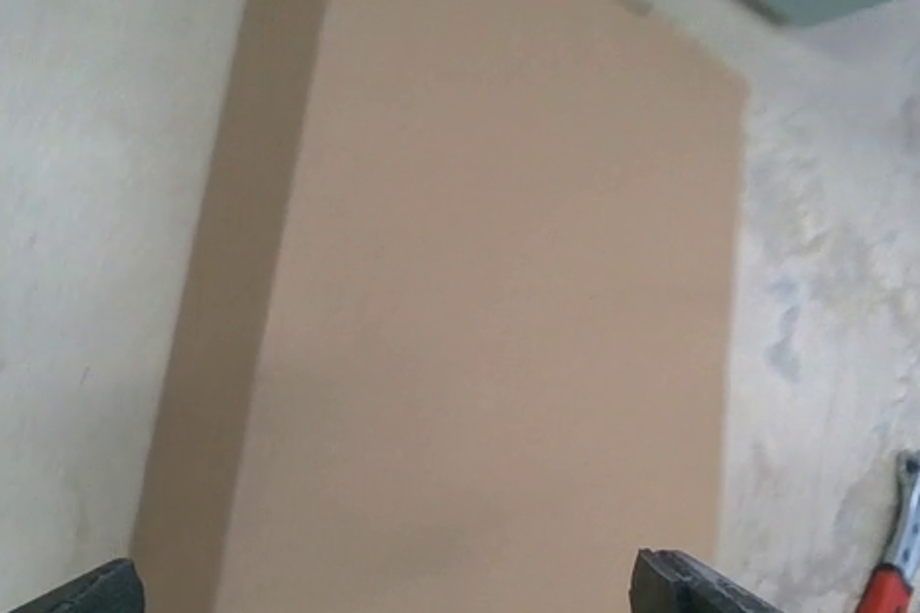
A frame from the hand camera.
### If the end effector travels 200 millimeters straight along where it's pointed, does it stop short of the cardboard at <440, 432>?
No

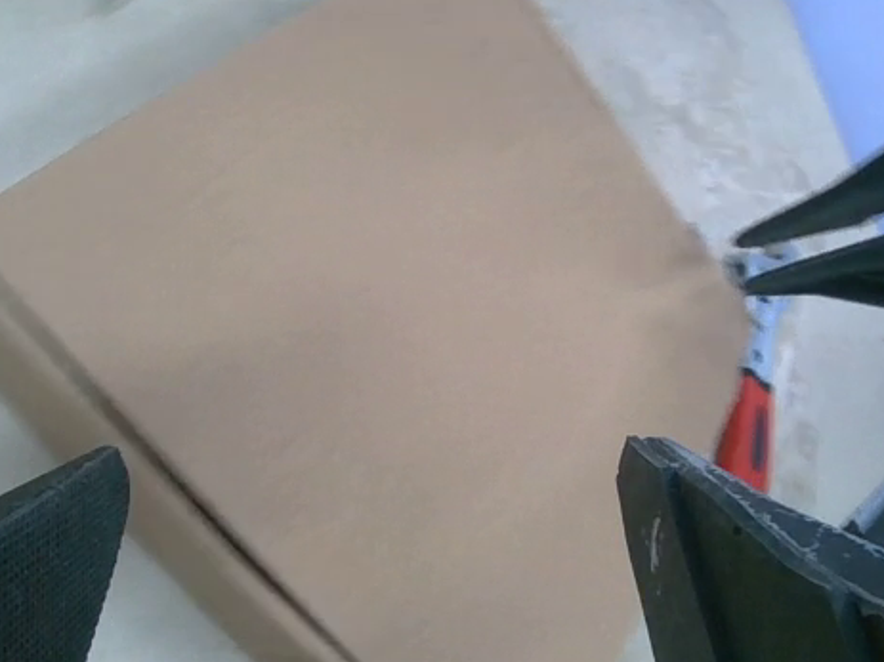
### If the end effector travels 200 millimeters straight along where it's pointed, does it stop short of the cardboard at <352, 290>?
No

